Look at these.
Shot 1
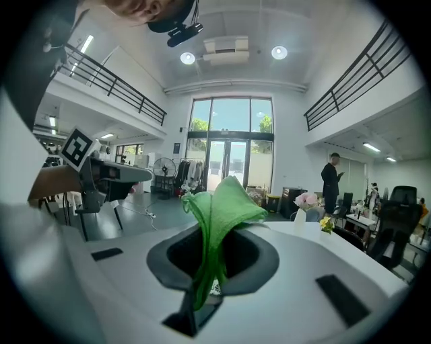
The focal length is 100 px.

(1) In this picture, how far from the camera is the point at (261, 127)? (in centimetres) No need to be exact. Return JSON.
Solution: {"answer_cm": 359}
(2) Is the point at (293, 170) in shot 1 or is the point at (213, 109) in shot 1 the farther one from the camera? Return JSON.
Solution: {"answer": "point at (213, 109) in shot 1"}
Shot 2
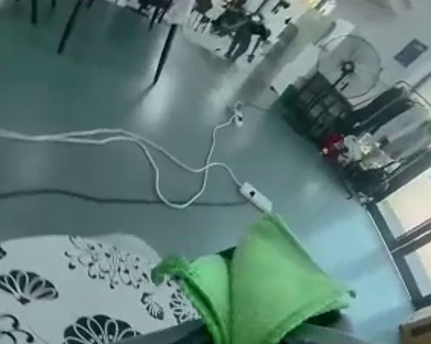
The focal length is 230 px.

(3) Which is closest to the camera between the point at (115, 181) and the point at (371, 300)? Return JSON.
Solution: {"answer": "point at (115, 181)"}
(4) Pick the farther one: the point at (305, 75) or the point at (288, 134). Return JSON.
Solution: {"answer": "point at (305, 75)"}
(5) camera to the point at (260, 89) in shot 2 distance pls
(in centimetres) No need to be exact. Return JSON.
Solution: {"answer_cm": 324}
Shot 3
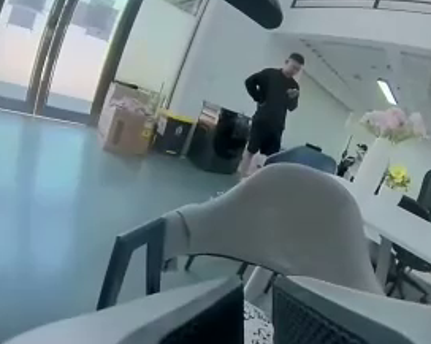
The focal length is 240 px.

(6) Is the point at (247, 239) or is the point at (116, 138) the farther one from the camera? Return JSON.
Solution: {"answer": "point at (116, 138)"}
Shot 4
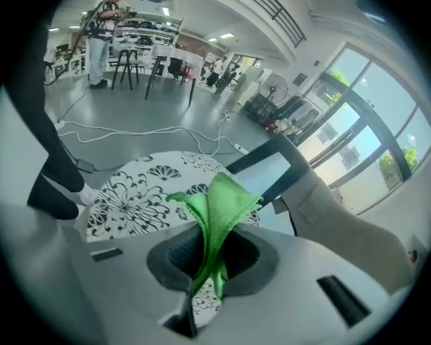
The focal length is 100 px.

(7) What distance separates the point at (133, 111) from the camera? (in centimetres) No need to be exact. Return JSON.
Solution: {"answer_cm": 81}
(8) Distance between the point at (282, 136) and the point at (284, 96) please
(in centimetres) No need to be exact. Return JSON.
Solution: {"answer_cm": 332}
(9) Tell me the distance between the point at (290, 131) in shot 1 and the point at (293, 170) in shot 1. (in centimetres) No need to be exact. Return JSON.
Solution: {"answer_cm": 144}
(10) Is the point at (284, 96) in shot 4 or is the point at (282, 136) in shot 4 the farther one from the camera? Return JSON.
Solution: {"answer": "point at (284, 96) in shot 4"}
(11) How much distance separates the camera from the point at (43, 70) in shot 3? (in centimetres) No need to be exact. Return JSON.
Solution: {"answer_cm": 246}
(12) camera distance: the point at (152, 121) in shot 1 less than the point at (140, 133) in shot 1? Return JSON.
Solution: {"answer": true}
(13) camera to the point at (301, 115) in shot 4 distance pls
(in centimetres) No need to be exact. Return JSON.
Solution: {"answer_cm": 184}
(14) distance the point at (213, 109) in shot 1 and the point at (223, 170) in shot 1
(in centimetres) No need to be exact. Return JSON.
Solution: {"answer_cm": 265}
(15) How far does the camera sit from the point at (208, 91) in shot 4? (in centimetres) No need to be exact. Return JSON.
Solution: {"answer_cm": 247}
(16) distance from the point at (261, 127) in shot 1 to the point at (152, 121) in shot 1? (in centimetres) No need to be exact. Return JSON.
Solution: {"answer_cm": 429}
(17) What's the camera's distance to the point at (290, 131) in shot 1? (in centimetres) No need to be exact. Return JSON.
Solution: {"answer_cm": 306}
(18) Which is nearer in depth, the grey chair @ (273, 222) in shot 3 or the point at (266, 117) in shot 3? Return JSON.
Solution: {"answer": "grey chair @ (273, 222) in shot 3"}
